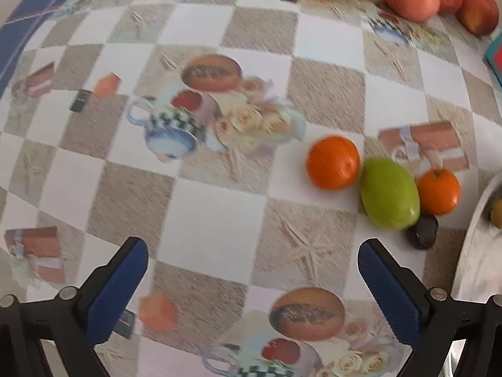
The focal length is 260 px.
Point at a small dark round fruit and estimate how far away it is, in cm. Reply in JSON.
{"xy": [422, 232], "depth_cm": 14.2}
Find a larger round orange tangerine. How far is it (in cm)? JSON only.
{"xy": [333, 163], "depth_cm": 14.8}
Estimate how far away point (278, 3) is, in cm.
22.7
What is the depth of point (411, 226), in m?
0.147
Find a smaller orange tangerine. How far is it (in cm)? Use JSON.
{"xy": [439, 191], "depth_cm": 13.9}
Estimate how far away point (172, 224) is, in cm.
16.7
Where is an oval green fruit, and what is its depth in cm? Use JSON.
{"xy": [389, 193], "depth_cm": 13.9}
